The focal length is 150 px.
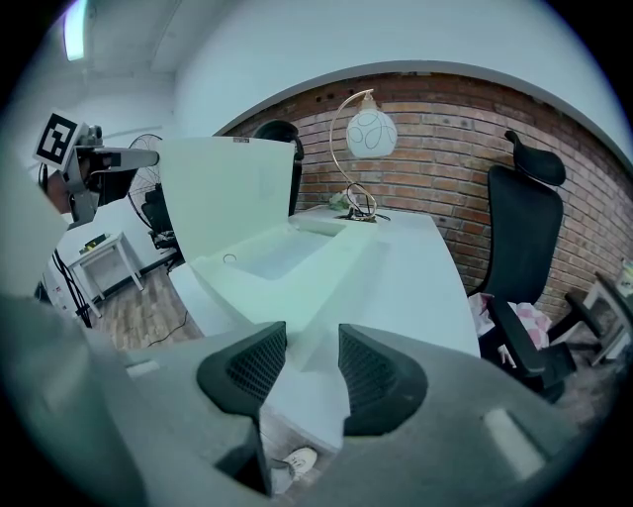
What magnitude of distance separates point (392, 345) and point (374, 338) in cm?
1.2

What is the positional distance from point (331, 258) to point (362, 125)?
1.075 ft

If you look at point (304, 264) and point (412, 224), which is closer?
point (304, 264)

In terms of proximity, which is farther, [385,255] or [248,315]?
[385,255]

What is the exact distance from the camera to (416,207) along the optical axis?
24.93 inches

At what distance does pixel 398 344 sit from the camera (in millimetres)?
70

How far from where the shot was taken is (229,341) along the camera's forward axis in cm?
7.2

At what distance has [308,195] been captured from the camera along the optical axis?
0.935 meters

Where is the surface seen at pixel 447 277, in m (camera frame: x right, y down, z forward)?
(0.252, 0.051, 0.225)

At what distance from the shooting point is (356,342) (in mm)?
81

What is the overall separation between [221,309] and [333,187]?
0.814 metres

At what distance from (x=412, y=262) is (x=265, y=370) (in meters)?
0.317

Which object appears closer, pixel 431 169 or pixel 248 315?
pixel 248 315

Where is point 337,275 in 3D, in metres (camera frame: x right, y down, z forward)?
(0.025, 0.027, 0.157)

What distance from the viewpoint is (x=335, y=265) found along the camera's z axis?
0.565ft

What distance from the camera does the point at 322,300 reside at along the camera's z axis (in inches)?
5.28

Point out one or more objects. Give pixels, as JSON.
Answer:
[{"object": "folder", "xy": [286, 253]}]

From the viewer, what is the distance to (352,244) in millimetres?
221
